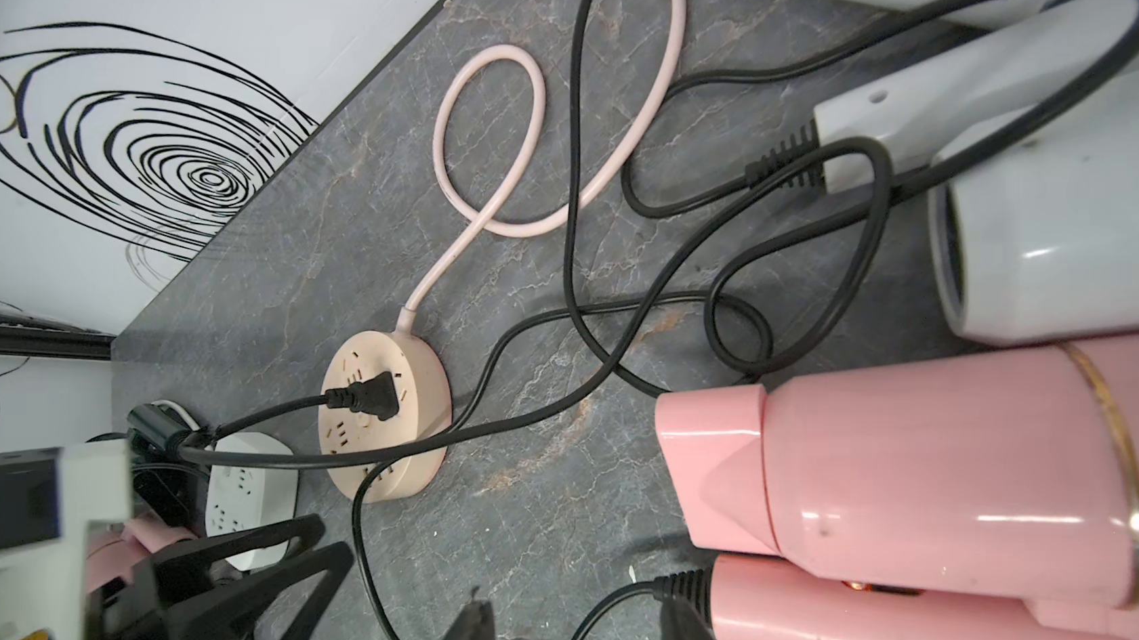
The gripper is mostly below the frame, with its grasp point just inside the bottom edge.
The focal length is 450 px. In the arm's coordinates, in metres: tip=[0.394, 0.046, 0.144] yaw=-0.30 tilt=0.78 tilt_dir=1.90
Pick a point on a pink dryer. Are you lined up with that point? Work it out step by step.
Pink dryer: pixel (925, 481)
Going straight down, the gripper lands at: (708, 533)
Gap right in the image ≈ 0.070 m
Gap up in the image ≈ 0.026 m
Image right, in the arm's axes = (cos(yaw), sin(yaw)) = (cos(-0.30), sin(-0.30)) = (0.955, -0.296)
Image up, in the arm's axes = (-sin(yaw), cos(yaw)) = (0.296, 0.955)
Move = gap right × image right + gap up × image up = 0.070 × (0.955, -0.296) + 0.026 × (0.296, 0.955) = (0.075, 0.004) m
New position = tip + move = (0.394, 0.046) + (0.075, 0.004) = (0.469, 0.050) m
Length of the move = √(0.075² + 0.004²) = 0.075 m
Lined up (within 0.02 m)? 0.075 ≥ 0.02, so no
